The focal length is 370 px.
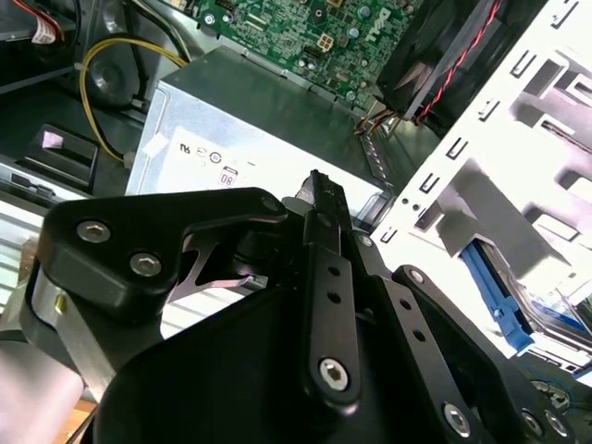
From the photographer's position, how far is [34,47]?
0.260 m

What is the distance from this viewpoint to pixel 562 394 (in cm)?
187.2

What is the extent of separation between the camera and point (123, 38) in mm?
273

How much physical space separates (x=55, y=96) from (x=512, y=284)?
0.425m

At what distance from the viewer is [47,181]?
0.205 metres

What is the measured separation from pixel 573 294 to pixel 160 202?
530mm

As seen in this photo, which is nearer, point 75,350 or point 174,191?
point 75,350

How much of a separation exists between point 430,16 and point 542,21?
3.16 inches

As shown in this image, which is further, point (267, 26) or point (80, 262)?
point (267, 26)

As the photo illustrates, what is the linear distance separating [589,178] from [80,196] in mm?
445

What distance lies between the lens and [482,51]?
16.7cm

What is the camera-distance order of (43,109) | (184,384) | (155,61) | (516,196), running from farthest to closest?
(516,196) → (155,61) → (43,109) → (184,384)

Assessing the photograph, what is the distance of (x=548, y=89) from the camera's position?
0.282 m

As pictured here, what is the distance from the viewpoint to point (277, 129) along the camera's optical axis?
20.6cm

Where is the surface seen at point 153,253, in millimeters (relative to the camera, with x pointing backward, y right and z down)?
(-79, -31, 8)

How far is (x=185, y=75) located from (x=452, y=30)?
0.144 meters

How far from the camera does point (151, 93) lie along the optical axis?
1.094 ft

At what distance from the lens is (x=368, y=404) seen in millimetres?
71

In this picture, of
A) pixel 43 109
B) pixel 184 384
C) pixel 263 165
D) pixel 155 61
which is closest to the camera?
pixel 184 384

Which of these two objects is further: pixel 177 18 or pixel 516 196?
pixel 516 196

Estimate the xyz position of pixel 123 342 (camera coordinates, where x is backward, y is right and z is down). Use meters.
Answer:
(-0.071, -0.033, 0.024)

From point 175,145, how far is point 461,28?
15.7 centimetres

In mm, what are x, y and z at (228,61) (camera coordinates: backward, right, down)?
(-279, -50, -120)
